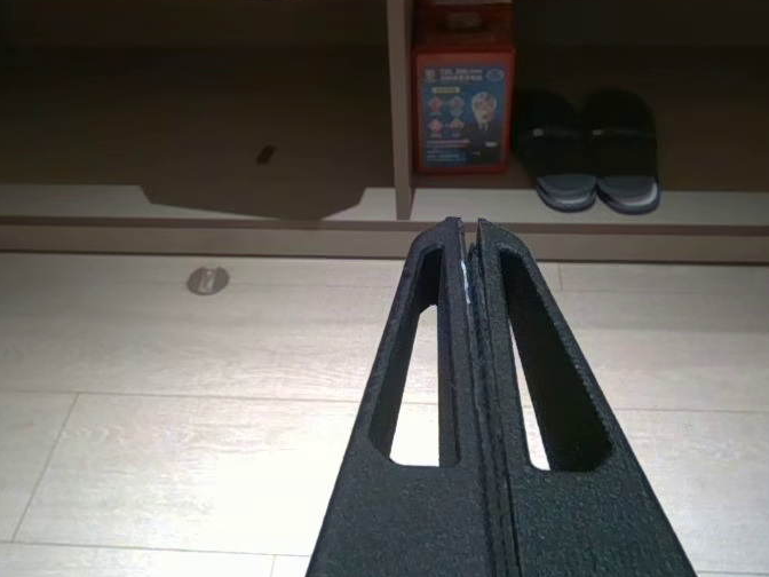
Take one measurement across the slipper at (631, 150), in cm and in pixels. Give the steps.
Physical span ~ 10.3 cm
Edges: (590, 156), (657, 147)
Span in pixels = sqrt((657 - 590)**2 + (156 - 147)**2) = 68 px
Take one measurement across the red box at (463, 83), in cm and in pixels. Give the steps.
Physical span ~ 23.0 cm
Edges: (463, 6), (463, 172)
Span in pixels = 172 - 6 = 166 px
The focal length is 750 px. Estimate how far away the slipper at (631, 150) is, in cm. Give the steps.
Depth = focal length * physical span / span in pixels = 750 * 10.3 / 68 = 113.6 cm
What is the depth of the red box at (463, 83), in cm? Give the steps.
Depth = focal length * physical span / span in pixels = 750 * 23.0 / 166 = 103.9 cm
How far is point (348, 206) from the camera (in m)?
1.055
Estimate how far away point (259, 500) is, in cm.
81.3
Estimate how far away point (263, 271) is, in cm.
105.8
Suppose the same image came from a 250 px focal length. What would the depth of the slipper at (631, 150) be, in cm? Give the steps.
Depth = focal length * physical span / span in pixels = 250 * 10.3 / 68 = 37.9 cm
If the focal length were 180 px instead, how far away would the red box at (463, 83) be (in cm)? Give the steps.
Depth = focal length * physical span / span in pixels = 180 * 23.0 / 166 = 24.9 cm
